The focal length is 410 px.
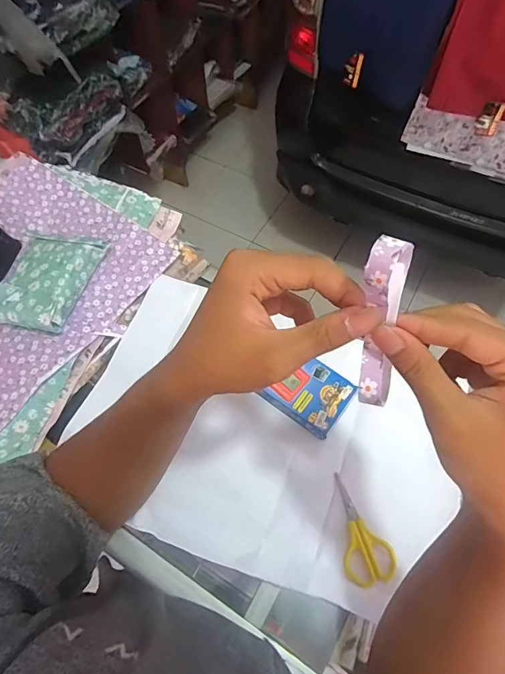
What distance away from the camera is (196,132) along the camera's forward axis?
1896mm

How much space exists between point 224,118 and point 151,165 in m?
0.811

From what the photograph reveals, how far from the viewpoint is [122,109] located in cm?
143.2

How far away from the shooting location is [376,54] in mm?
1055

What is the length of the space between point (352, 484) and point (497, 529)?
267 millimetres

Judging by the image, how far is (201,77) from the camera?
1804mm

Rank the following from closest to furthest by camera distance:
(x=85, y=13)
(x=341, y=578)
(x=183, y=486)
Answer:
(x=341, y=578)
(x=183, y=486)
(x=85, y=13)

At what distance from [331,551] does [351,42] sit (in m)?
1.210

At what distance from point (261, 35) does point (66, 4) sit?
1.353 metres

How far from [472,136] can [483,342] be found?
1150mm

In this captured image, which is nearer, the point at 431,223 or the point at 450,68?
the point at 450,68

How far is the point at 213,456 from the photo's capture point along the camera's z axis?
1.638 ft

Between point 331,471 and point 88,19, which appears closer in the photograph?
point 331,471

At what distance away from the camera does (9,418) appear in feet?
1.625

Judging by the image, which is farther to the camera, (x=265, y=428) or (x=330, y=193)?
(x=330, y=193)

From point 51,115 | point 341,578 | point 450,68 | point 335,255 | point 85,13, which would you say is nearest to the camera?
point 341,578

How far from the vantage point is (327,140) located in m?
1.597

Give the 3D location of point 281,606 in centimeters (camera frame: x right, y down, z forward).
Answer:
(4.2, 39.1, 60.3)

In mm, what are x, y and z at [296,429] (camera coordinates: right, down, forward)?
(55, 115, 514)

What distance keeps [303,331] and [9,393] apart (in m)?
0.432

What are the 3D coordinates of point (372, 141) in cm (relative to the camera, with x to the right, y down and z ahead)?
(51.1, -83.3, 175.0)

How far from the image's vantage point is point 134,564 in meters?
0.426

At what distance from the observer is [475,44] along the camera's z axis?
938mm
